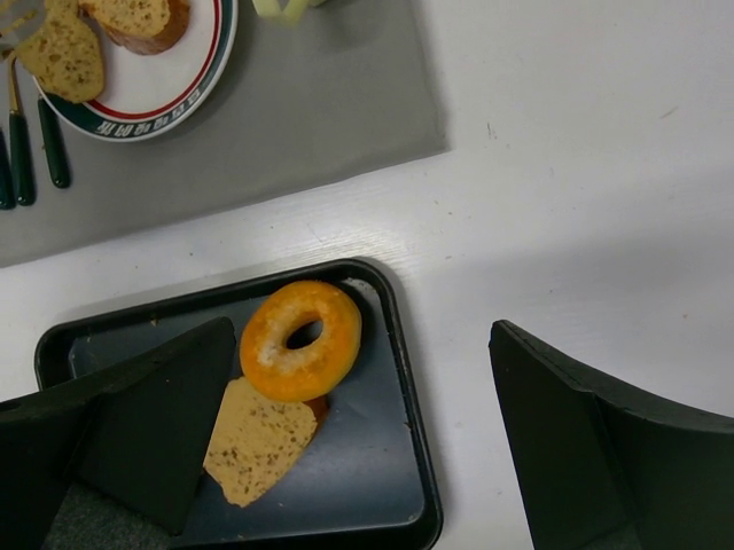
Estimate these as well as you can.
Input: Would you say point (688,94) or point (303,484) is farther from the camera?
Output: point (303,484)
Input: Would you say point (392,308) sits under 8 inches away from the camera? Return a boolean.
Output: False
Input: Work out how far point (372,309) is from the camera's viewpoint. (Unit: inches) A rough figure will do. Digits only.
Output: 14
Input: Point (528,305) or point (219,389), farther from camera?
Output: point (528,305)
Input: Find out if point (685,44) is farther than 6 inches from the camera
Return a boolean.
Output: True
